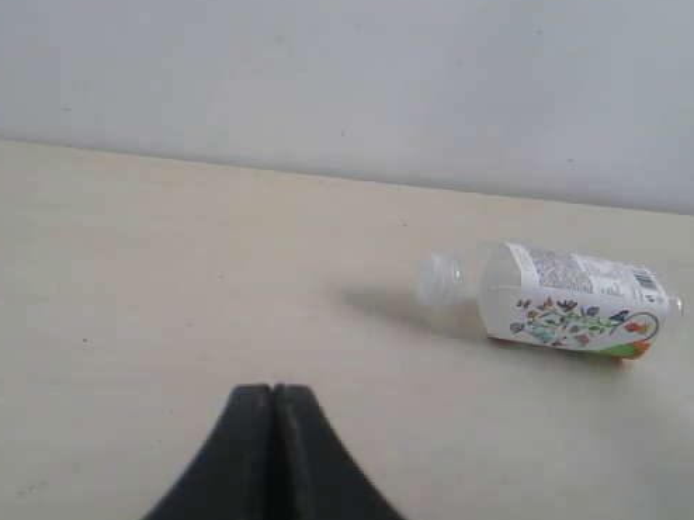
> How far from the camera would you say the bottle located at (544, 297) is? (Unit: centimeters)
About 47.9 cm
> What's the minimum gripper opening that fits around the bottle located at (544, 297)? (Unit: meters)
About 0.068 m
